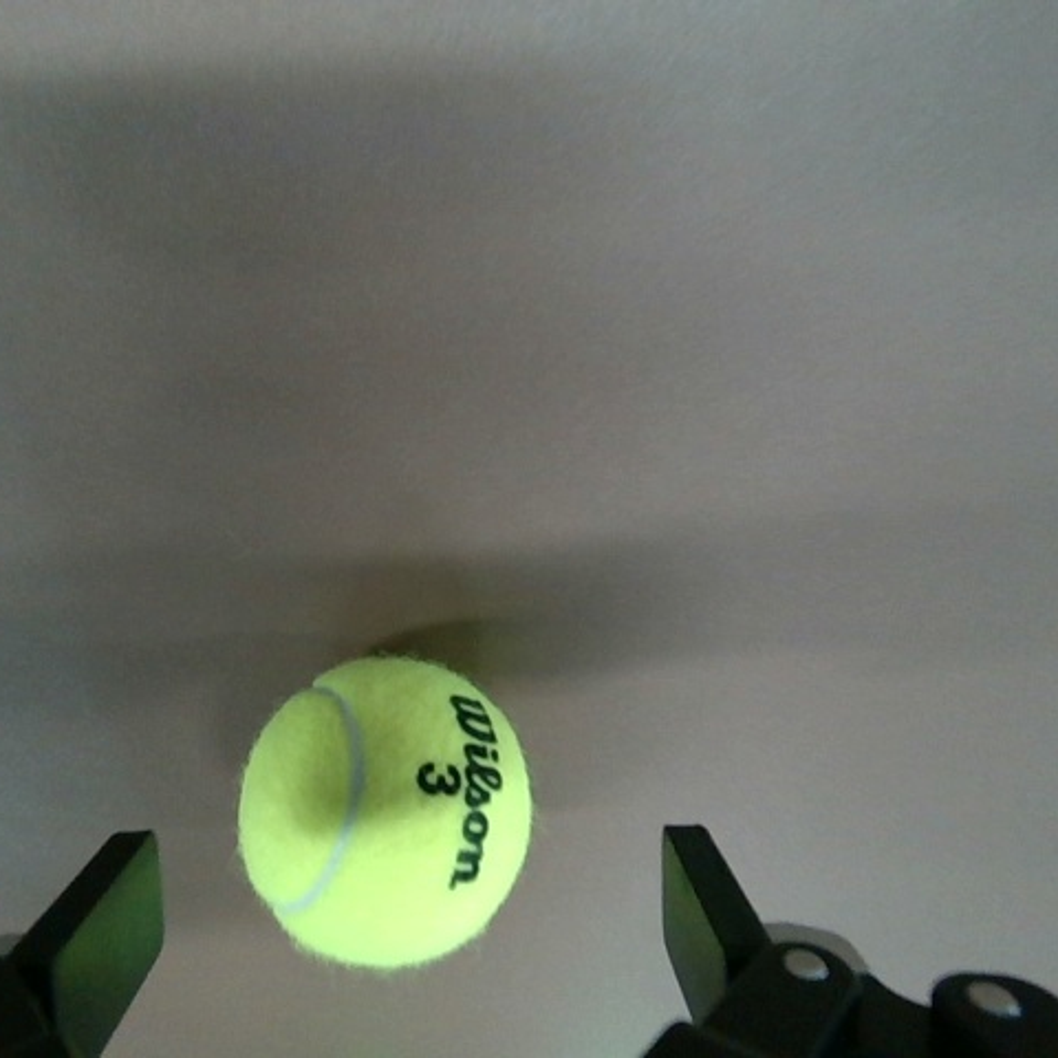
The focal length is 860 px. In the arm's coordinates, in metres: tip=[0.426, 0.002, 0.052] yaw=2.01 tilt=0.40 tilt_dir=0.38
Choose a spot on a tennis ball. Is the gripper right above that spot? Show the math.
Tennis ball: at (386, 792)
Where the gripper would land: (413, 819)
Gap right in the picture ≈ -0.005 m
Gap up in the picture ≈ 0.003 m
Picture right, in the arm's axes = (cos(yaw), sin(yaw)) = (cos(2.01), sin(2.01)) = (-0.425, 0.905)
Picture up, in the arm's axes = (-sin(yaw), cos(yaw)) = (-0.905, -0.425)
Move = gap right × picture right + gap up × picture up = -0.005 × (-0.425, 0.905) + 0.003 × (-0.905, -0.425) = (-0.001, -0.006) m
Target = tip + move = (0.426, 0.002) + (-0.001, -0.006) = (0.425, -0.004) m
Distance to move = √((-0.001)² + (-0.006)²) = 0.006 m
Lined up (within 0.02 m)? 0.006 < 0.02, so yes
